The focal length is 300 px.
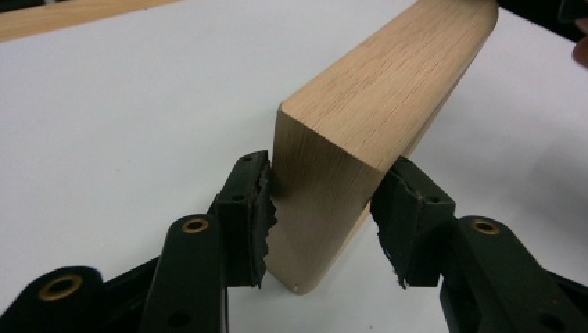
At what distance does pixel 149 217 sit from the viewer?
0.179 metres

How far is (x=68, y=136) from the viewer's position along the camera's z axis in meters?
0.207

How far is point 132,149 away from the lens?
0.677 ft

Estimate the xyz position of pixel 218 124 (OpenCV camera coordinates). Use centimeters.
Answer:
(-5.6, -3.2, 22.8)

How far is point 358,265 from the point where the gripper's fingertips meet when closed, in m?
0.084

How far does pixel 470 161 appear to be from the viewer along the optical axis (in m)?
0.233

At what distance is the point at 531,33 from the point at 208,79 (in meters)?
0.404

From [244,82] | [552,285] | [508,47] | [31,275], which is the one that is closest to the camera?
[552,285]

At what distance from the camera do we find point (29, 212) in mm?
173

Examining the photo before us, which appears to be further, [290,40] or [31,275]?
[290,40]

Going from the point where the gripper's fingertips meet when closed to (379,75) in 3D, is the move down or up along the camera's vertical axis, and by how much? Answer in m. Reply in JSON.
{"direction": "up", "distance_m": 0.033}

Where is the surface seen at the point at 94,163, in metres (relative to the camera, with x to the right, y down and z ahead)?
(-0.131, -0.002, 0.197)

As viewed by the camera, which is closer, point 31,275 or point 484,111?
point 31,275

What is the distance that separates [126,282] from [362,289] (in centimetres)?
13.5

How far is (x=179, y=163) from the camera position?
204mm

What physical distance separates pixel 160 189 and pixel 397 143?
0.161 metres

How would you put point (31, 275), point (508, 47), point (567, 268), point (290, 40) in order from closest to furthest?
1. point (31, 275)
2. point (567, 268)
3. point (290, 40)
4. point (508, 47)

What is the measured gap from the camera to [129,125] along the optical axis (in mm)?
219

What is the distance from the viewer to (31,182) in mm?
184

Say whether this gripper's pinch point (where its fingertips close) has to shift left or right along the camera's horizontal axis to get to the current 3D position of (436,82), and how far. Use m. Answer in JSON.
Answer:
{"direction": "right", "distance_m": 0.032}

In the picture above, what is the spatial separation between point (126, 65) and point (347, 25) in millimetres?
230

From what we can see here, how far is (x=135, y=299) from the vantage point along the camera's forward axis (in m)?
0.062

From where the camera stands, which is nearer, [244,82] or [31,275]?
[31,275]

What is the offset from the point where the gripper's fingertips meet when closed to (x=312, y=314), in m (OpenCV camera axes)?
(0.000, 0.070, 0.043)

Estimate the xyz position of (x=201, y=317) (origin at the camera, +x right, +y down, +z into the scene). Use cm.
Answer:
(-1.4, 2.4, 4.7)

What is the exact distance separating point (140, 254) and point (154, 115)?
0.356 feet

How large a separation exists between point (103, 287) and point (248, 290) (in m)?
0.112
